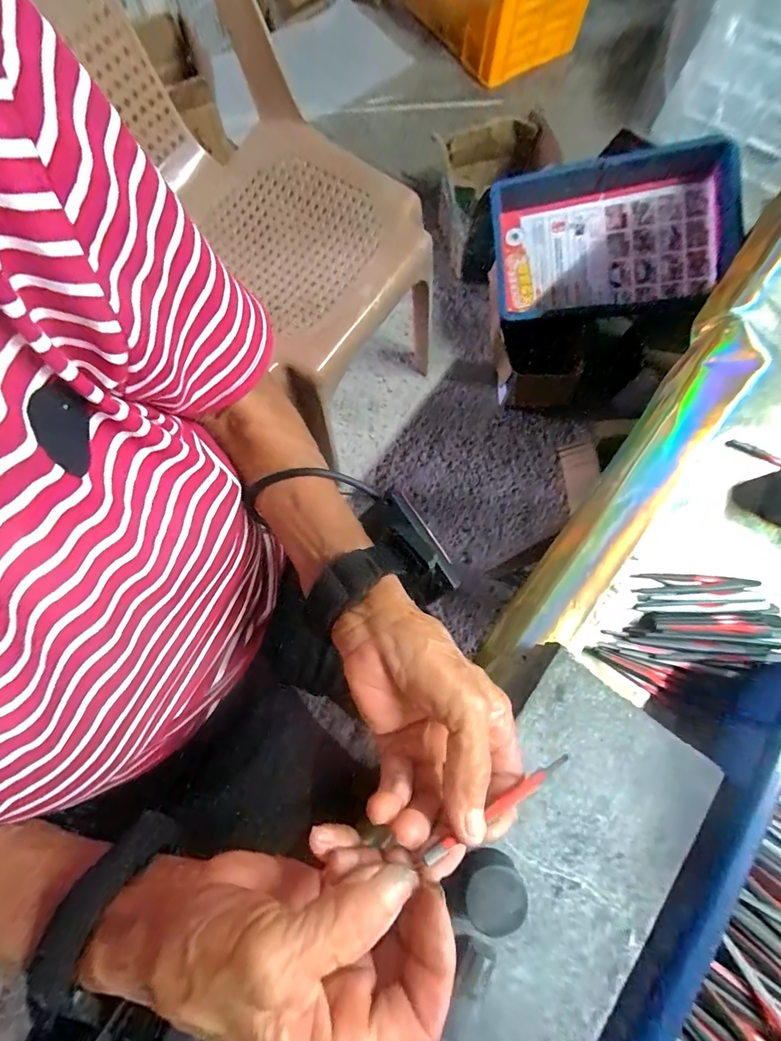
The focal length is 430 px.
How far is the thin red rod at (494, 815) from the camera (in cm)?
20.6
